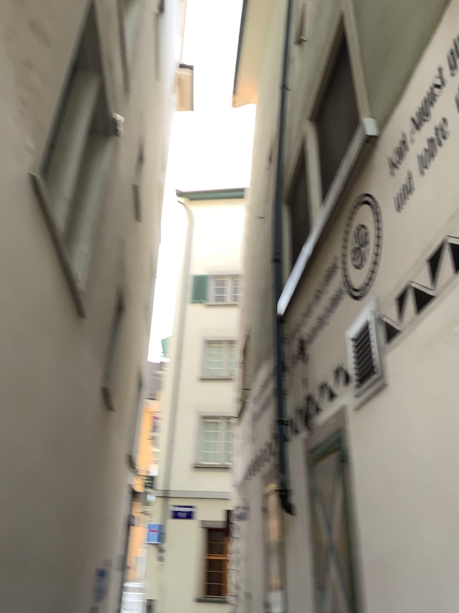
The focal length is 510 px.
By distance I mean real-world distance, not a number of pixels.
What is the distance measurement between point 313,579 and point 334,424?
4.41 feet

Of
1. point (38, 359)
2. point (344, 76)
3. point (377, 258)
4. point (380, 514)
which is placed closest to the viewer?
point (380, 514)

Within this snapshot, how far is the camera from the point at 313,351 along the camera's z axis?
4398 mm

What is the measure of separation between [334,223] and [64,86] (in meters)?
2.52

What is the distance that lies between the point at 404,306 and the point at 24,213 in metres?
2.10

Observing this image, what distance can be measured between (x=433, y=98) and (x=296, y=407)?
124 inches

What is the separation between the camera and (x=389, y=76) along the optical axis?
9.81 ft

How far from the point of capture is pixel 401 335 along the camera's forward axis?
2.64m

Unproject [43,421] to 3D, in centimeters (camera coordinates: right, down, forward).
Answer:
(-133, 83, 364)

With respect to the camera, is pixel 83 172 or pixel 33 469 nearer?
pixel 33 469

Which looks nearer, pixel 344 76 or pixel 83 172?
pixel 344 76

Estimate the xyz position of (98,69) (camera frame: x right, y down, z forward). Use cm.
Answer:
(-120, -213, 466)

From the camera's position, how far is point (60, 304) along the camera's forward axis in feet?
12.6

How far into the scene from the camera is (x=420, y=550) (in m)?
2.28

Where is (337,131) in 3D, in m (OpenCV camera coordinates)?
(0.84, -1.37, 4.06)

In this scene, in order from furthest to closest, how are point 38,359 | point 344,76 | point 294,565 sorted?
point 294,565 > point 344,76 > point 38,359

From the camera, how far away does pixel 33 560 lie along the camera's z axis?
3.61 metres

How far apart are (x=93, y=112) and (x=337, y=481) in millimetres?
3837

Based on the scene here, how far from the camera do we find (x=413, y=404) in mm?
2453

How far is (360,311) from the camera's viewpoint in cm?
320

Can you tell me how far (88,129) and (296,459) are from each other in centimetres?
363

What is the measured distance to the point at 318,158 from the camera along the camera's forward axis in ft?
15.2
